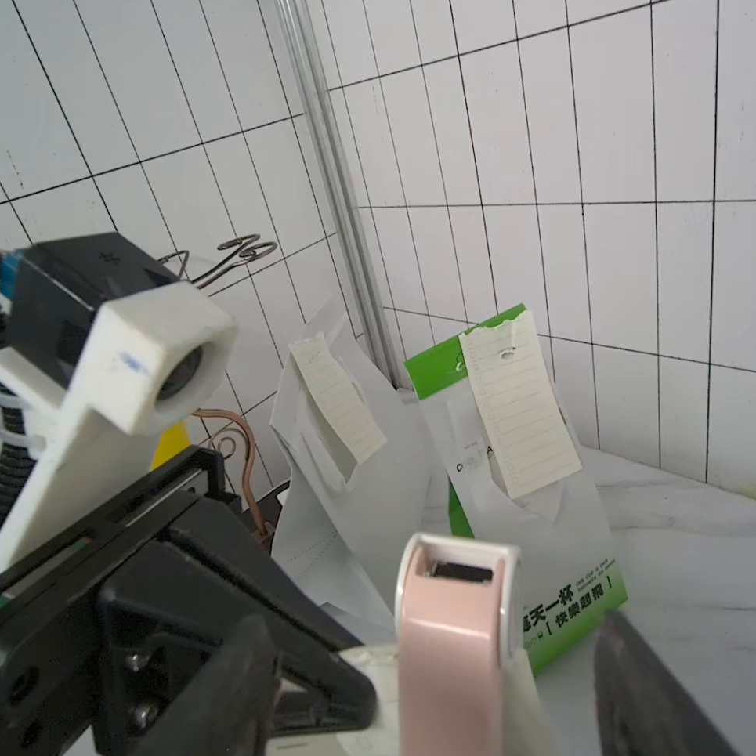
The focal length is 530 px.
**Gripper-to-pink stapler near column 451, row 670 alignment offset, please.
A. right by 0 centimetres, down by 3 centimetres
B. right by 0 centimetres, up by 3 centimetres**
A. right by 0 centimetres, down by 3 centimetres

